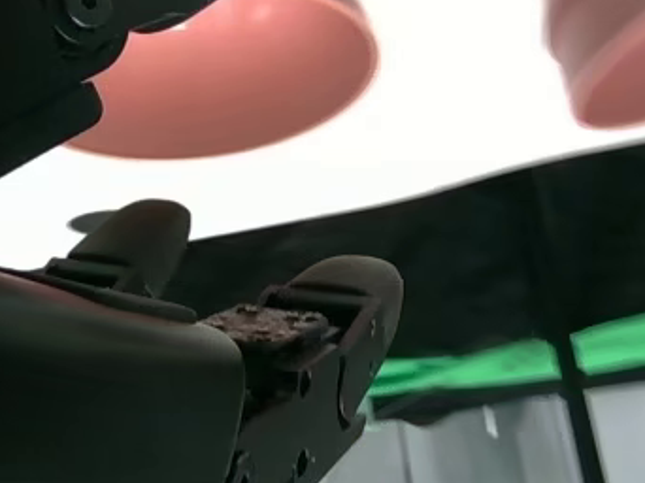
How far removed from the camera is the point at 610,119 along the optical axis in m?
0.267

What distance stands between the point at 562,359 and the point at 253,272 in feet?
1.259

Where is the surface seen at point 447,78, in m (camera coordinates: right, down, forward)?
(0.065, -0.086, 0.390)

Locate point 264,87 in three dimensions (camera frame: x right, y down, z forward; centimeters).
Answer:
(-2.3, -6.2, 29.6)

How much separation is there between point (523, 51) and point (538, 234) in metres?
0.565

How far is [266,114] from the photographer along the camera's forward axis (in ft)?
0.979

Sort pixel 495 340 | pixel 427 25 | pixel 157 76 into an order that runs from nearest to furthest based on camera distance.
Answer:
pixel 157 76, pixel 427 25, pixel 495 340

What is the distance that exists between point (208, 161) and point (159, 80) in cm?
15.4

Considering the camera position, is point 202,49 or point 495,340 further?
point 495,340

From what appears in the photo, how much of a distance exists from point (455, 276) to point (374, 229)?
0.374 feet

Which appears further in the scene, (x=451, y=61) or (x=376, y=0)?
(x=451, y=61)

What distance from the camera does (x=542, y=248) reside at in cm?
91.0

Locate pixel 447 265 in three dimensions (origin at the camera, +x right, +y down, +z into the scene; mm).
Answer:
(151, 27, 930)

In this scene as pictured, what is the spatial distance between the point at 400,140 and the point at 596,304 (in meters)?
0.517

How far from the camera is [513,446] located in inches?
89.05

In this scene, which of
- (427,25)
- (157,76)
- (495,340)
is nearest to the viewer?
(157,76)

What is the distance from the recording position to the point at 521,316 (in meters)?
0.909

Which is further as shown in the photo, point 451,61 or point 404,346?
point 404,346

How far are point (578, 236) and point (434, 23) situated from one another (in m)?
0.622

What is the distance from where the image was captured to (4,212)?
474 millimetres

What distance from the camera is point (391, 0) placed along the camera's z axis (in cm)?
30.7

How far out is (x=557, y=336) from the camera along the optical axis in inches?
35.44

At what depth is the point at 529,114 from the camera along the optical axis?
45.9cm
